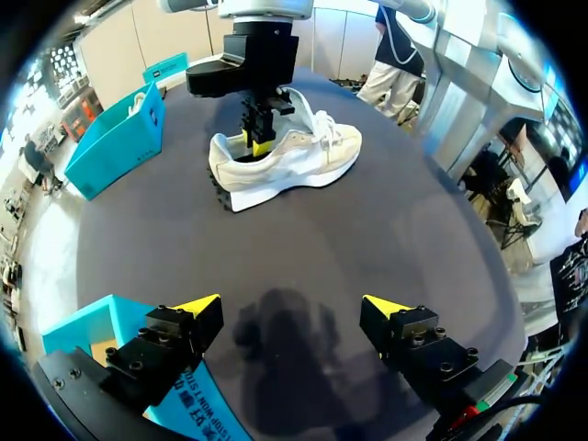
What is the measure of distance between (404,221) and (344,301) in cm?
18.1

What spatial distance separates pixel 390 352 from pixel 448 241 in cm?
34.5

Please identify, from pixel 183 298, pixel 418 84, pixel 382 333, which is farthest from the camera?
pixel 418 84

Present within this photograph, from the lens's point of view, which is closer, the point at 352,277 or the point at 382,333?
the point at 382,333

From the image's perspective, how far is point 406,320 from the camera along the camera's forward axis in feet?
0.214

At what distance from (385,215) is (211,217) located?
0.979 ft

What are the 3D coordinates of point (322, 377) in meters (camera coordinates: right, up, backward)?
(0.040, -0.200, -0.196)

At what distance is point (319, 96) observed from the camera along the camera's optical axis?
522mm

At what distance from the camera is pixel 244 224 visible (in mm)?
302

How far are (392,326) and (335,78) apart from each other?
116.09 inches

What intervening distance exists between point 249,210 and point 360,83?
2.795m

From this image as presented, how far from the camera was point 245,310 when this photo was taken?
23.9 cm

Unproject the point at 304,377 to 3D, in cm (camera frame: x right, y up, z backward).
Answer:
(1.6, -19.9, -19.7)

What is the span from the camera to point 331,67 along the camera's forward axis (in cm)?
190.8

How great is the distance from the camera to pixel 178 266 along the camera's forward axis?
266 mm

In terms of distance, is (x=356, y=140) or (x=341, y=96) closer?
(x=356, y=140)

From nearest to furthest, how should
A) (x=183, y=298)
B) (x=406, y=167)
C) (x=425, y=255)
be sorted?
(x=183, y=298) < (x=425, y=255) < (x=406, y=167)

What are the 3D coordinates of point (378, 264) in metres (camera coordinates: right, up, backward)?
(0.132, -0.060, -0.272)

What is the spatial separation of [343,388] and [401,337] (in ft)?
0.707

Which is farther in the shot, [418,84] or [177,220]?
[418,84]

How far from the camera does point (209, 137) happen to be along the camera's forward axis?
41.7 cm

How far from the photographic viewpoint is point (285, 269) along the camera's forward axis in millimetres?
269

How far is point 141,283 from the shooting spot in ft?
0.810
